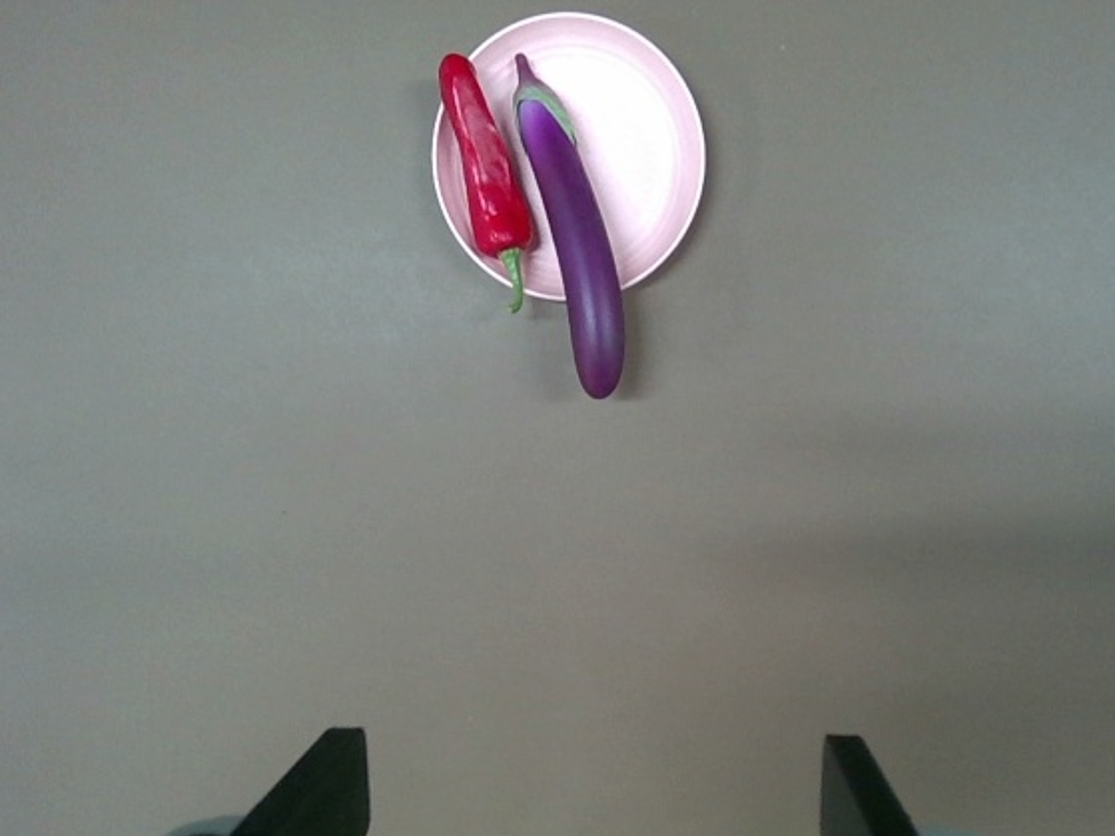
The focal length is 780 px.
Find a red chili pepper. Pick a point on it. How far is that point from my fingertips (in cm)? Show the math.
Where the fingertips would meet: at (596, 779), depth ≈ 16.4 cm
Red chili pepper: at (493, 194), depth ≈ 53.8 cm
Ahead = object depth - fingertip depth = 53.8 - 16.4 = 37.4 cm
Right of the fingertips ≈ -9.5 cm
Down from the fingertips ≈ -26.7 cm
Total distance = √(ahead² + right² + down²) = √(37.4² + (-9.5)² + (-26.7)²) = 46.9 cm
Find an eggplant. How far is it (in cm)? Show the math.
Position in the image: (587, 264)
Edge pixels: (538, 78), (614, 390)
Apparent size = √((614 - 538)² + (390 - 78)²) = 321 px
Actual size ≈ 22.9 cm
Distance = focal length × actual size / apparent size = 780 × 22.9 / 321 = 55.6 cm
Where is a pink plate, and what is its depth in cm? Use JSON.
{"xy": [641, 138], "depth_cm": 57.2}
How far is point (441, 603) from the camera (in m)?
0.643
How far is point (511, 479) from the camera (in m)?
0.623
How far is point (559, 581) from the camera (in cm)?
63.7
